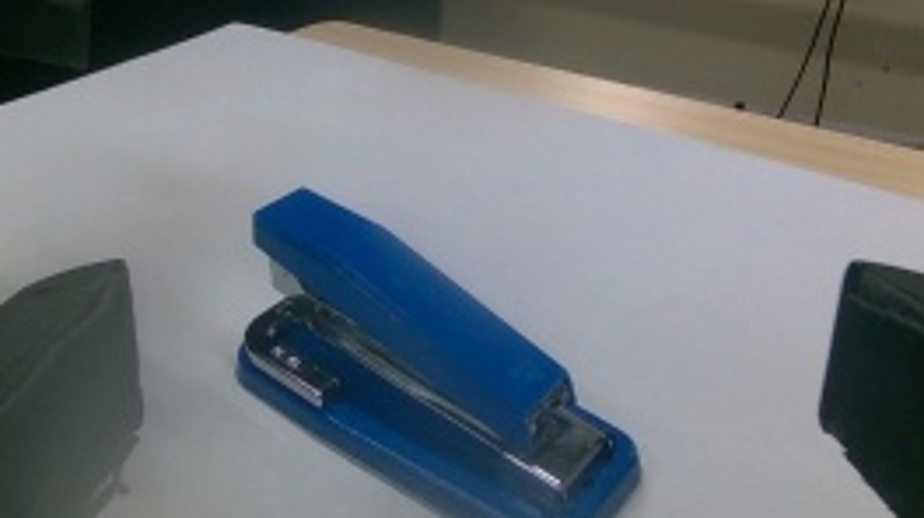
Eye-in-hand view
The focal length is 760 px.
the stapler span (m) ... 0.126
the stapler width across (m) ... 0.059
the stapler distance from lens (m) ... 0.234
